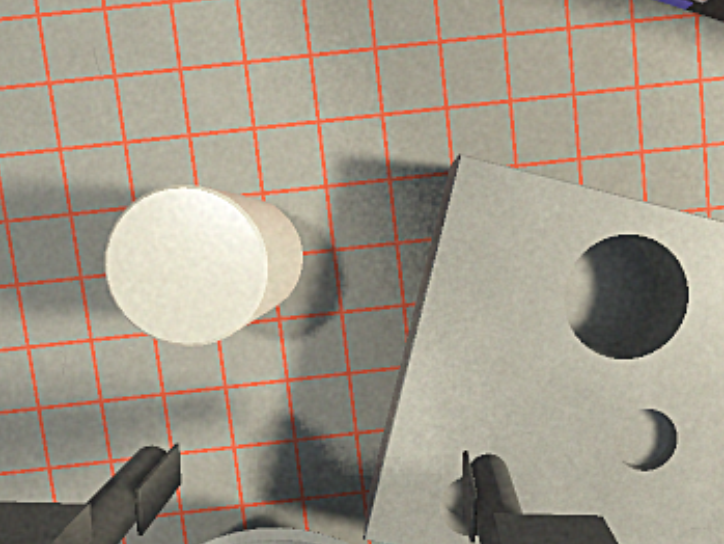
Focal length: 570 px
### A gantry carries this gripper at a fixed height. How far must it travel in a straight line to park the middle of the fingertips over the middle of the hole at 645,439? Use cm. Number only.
9.3

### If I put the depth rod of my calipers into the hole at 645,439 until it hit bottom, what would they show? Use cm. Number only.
0.5

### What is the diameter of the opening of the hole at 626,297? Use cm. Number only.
3.7

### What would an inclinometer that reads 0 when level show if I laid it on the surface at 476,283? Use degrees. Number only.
0

